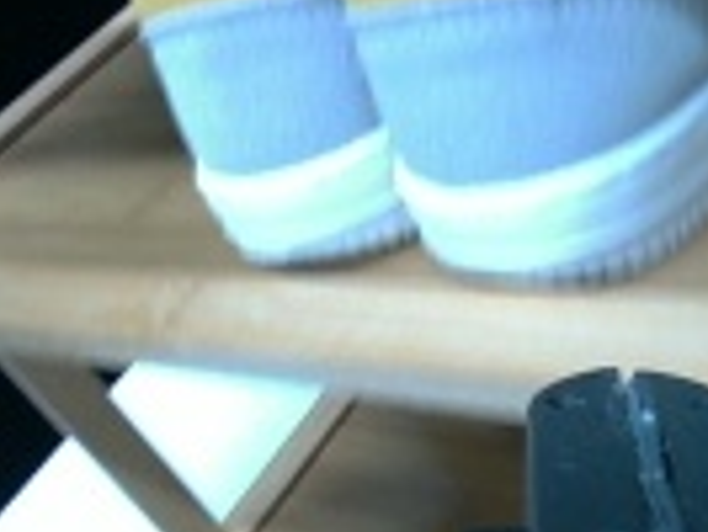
Straight-line distance, point (135, 236) to the sneakers at (572, 7)?
15.2 cm

I'm checking: the sneakers at (572, 7) further than 30 cm from the camera? Reply YES or NO.
NO

Would you say point (598, 98) sits under 30 cm away from the camera? Reply YES or NO.
YES

What's nearer the camera in this picture, point (380, 449) or point (135, 236)?
point (135, 236)

Check which of point (290, 71) and point (428, 103) is farther from the camera.
point (290, 71)

What distance is point (61, 343) from the camera at?
26.9 cm

distance camera point (167, 497)
46.2 cm

Straight-line distance, point (290, 71) to point (380, 449)?
29.1 cm

